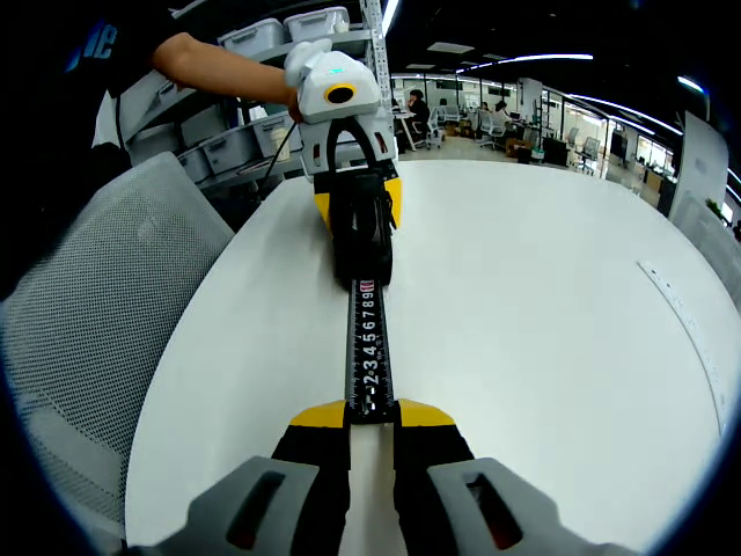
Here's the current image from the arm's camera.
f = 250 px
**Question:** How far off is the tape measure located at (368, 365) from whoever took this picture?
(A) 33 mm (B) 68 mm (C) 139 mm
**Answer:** (C) 139 mm

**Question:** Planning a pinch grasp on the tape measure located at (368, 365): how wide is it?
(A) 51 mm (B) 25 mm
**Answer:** (B) 25 mm

